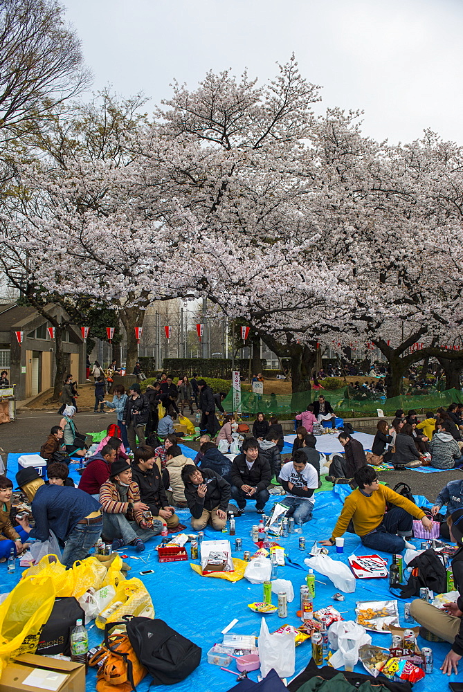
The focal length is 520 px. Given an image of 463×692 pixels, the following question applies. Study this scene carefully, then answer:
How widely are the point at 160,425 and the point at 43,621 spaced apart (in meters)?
8.88

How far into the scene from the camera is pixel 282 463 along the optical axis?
11.4m

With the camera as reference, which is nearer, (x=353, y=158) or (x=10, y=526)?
(x=10, y=526)

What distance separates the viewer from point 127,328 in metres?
28.1

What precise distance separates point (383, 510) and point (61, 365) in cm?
2138

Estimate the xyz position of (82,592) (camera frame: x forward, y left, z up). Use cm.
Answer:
(496, 142, -235)

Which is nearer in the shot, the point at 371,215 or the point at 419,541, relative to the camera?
the point at 419,541

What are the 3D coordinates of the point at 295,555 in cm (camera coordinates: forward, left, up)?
(650, -80, -261)

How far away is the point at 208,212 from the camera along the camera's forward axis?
57.6ft

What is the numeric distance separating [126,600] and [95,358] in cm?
3748

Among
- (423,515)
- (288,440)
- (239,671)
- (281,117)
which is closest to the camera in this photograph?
(239,671)

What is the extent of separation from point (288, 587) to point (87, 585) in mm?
1952

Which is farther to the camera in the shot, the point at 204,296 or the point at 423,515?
the point at 204,296

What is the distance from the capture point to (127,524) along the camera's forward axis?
668cm

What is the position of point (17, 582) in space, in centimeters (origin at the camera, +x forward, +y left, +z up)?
(572, 235, -260)

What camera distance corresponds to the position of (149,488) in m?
7.22

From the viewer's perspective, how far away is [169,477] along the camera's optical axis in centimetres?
859

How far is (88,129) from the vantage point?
2597cm

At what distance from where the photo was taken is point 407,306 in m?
18.5

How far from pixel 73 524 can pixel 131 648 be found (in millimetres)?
1853

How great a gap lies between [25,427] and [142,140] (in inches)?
409

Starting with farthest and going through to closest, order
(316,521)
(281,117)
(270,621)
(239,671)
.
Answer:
(281,117) > (316,521) > (270,621) > (239,671)

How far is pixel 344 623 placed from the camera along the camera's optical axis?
4344 mm
